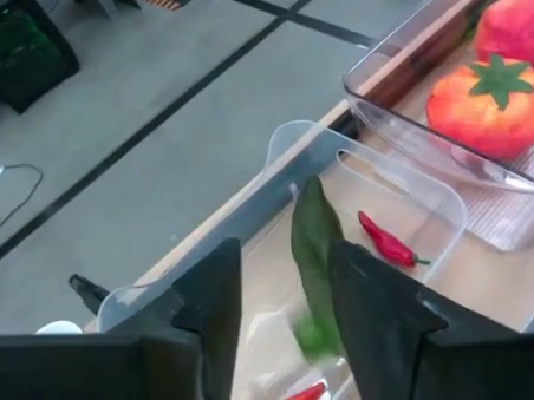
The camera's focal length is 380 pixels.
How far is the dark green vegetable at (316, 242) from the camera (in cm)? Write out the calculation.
Real span: about 13.4 cm
Opposite edges: (316, 177), (316, 355)
Span in pixels = 355 - 177 = 178 px
Depth = focal length * real span / span in pixels = 380 * 13.4 / 178 = 28.6 cm
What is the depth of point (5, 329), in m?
1.435
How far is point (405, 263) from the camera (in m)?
0.271
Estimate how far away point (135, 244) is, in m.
1.462
